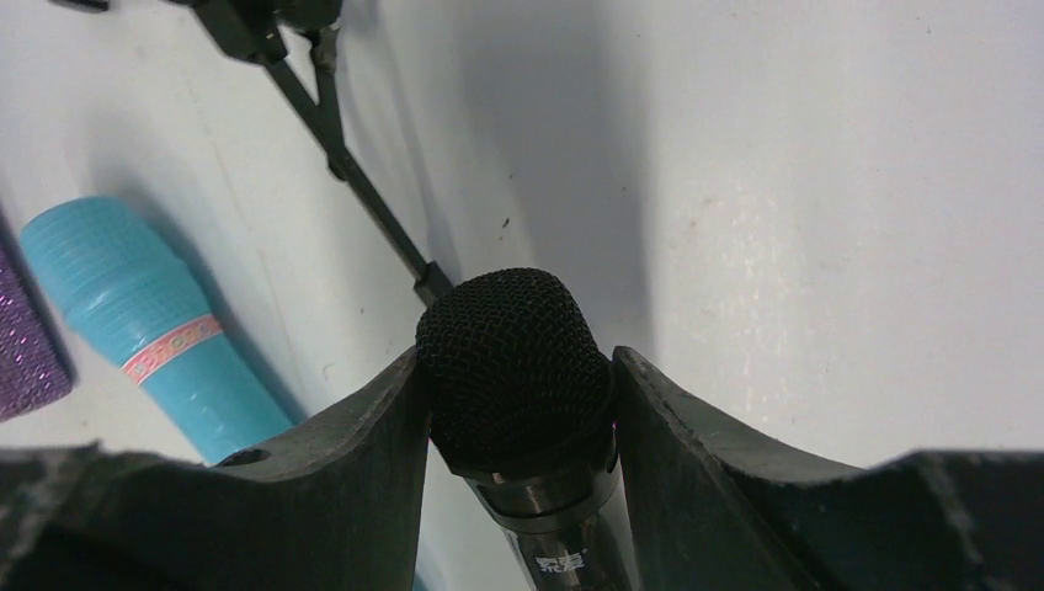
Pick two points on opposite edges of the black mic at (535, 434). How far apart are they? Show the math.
Real size ≈ 4.3 cm
Endpoints: (438, 447), (613, 424)
Apparent size = √((613 - 438)² + (447 - 424)²) = 177 px
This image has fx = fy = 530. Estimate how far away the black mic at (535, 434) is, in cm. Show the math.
Depth = focal length × real size / apparent size = 530 × 4.3 / 177 = 12.9 cm
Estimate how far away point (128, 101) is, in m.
0.219
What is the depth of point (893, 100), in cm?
16.5
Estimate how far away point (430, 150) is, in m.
0.198
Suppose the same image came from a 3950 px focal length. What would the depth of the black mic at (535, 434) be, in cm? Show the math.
Depth = focal length × real size / apparent size = 3950 × 4.3 / 177 = 96.0 cm
